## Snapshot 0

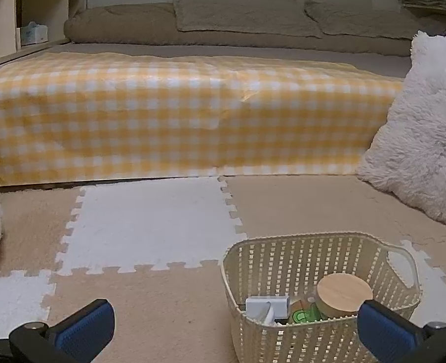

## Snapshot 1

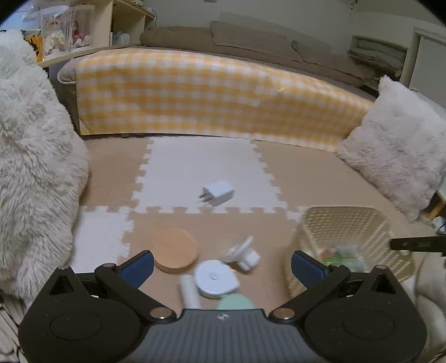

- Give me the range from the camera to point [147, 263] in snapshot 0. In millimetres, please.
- I'd estimate 514 millimeters.
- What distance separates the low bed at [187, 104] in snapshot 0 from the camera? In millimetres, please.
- The low bed at [187, 104] in snapshot 0 sits about 693 millimeters away.
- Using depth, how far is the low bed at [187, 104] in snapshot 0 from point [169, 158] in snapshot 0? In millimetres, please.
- It's about 125 millimeters.
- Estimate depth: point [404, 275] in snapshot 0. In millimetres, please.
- Maybe 492 millimeters.
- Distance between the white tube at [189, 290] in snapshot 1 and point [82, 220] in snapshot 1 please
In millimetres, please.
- Roughly 231 millimeters in a straight line.
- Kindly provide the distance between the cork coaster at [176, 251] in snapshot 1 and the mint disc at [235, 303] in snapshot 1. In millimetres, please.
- It's about 107 millimeters.
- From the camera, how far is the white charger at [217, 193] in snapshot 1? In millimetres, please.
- Roughly 370 millimeters.
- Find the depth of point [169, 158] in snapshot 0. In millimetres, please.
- Roughly 752 millimeters from the viewpoint.
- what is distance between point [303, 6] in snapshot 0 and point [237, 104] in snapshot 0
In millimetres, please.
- Estimated: 1660 millimeters.
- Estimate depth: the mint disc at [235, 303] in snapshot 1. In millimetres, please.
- 238 millimeters.
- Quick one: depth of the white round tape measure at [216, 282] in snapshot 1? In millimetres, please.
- It's 254 millimeters away.
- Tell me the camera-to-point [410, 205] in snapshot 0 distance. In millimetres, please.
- 693 millimeters from the camera.
